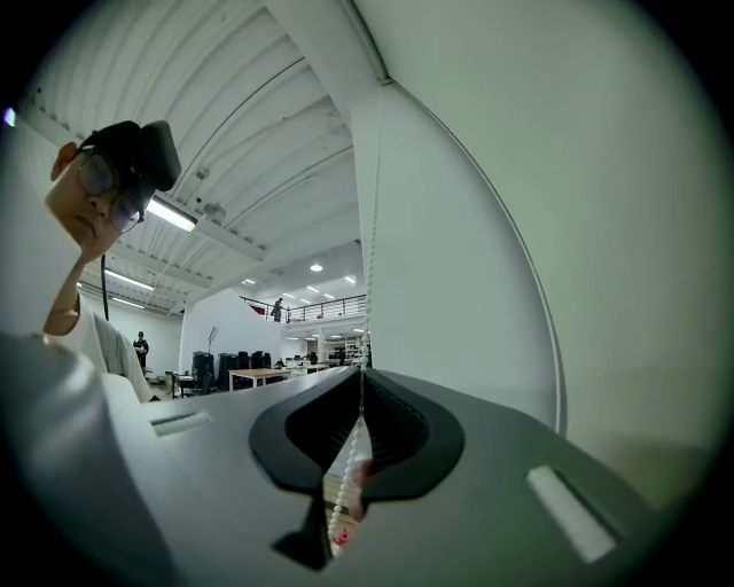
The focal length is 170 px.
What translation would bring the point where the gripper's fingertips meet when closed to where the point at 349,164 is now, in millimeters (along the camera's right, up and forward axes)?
(-133, 1041, 1112)

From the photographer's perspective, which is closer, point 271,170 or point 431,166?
point 431,166

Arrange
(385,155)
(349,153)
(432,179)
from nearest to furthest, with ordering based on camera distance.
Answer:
(432,179) → (385,155) → (349,153)

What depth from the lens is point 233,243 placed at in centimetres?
175.7

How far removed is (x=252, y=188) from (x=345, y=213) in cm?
94.0

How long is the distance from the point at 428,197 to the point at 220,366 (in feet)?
16.774

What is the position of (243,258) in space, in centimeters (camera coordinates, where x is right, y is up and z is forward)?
(-171.7, 39.9, 210.4)

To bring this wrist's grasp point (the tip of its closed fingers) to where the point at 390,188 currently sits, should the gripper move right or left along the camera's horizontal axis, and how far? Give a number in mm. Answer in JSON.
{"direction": "right", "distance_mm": 51}

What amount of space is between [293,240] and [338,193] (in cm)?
85.0

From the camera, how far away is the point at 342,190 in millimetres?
1457

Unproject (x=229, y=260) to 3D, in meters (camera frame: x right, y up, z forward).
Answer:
(-2.105, 0.404, 2.242)

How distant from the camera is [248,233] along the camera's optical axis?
1.810 m

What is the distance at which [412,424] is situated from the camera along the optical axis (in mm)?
65

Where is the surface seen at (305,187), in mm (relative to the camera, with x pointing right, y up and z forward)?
(-544, 891, 1372)

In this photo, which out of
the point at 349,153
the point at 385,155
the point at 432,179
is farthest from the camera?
the point at 349,153

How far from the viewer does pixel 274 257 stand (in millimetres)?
2031

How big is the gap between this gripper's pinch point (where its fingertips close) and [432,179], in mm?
305

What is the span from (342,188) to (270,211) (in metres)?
0.791

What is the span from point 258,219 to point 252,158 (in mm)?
737

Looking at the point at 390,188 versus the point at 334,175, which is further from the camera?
the point at 334,175

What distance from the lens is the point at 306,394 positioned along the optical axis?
0.071 meters

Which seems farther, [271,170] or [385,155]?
[271,170]

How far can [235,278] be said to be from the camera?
2.310 metres

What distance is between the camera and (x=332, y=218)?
177.7 cm

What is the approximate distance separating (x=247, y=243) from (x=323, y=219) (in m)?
1.087

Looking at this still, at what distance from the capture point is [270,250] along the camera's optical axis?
208.0cm
